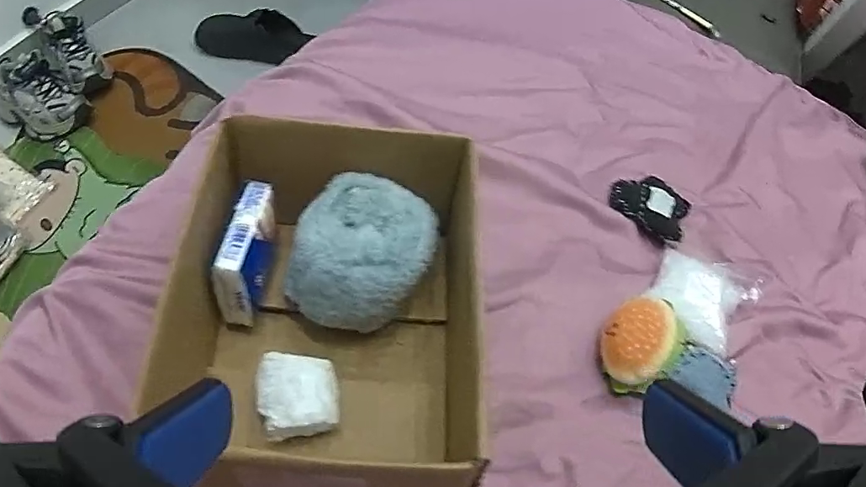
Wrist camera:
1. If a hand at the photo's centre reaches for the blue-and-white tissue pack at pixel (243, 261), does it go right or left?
Left
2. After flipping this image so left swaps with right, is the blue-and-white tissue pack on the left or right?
Right
